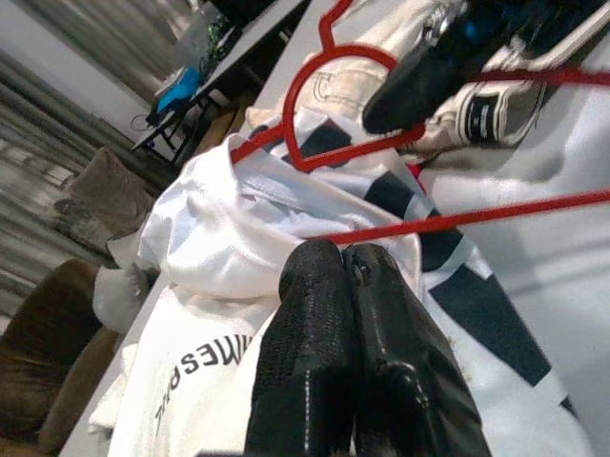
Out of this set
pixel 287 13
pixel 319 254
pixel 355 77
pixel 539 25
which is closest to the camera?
pixel 319 254

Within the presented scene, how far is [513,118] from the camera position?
27.1cm

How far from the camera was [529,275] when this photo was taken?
0.729 ft

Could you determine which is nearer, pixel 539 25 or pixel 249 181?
pixel 539 25

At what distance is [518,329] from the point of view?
0.191 meters

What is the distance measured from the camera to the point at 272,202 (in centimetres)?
23.7

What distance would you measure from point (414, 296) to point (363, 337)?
16 millimetres

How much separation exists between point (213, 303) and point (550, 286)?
0.642 ft

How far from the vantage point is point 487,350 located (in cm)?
19.2

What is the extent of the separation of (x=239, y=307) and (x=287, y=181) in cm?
8.2

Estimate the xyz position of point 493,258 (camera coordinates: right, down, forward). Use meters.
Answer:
(0.122, 0.015, 0.244)

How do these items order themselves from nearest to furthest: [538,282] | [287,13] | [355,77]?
1. [538,282]
2. [355,77]
3. [287,13]

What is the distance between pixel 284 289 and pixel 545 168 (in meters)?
0.246

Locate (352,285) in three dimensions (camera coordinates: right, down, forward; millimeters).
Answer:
(10, 10, 77)

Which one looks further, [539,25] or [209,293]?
[209,293]

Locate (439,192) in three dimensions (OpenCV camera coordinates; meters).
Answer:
(0.110, -0.034, 0.307)

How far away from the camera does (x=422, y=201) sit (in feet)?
0.818

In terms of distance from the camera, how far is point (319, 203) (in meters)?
0.235

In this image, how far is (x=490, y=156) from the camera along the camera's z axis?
0.949 feet

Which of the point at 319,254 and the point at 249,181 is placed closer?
the point at 319,254

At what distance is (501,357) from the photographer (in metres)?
0.188

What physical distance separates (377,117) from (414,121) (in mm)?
19

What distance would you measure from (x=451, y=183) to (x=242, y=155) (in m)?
0.169
